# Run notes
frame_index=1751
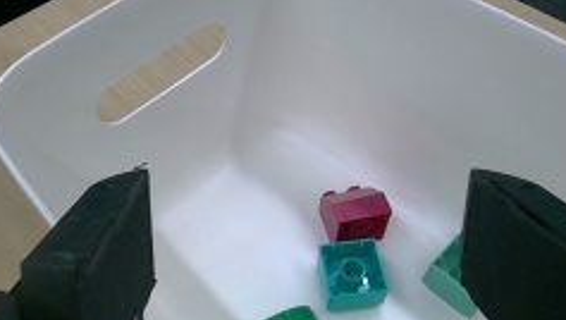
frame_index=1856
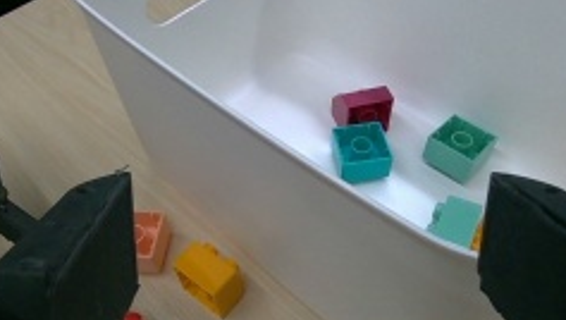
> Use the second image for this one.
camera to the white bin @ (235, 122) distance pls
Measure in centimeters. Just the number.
18.4
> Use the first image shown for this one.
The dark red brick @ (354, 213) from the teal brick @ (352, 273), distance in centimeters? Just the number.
3.3
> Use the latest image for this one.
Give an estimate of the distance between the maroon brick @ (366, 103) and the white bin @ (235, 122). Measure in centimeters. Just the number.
17.1
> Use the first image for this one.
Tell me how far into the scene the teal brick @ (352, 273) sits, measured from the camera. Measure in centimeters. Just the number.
28.8
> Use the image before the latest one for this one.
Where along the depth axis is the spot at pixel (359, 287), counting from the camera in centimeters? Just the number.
27.9
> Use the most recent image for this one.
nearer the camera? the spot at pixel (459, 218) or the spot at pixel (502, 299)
spot at pixel (502, 299)
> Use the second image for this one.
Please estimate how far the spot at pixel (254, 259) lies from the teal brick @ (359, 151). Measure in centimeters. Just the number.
9.3
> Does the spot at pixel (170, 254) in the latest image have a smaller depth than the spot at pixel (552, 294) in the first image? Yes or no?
no
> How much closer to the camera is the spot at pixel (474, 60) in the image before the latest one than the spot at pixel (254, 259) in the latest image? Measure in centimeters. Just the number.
7.3
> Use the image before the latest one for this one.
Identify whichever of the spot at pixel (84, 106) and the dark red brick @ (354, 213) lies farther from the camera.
dark red brick @ (354, 213)
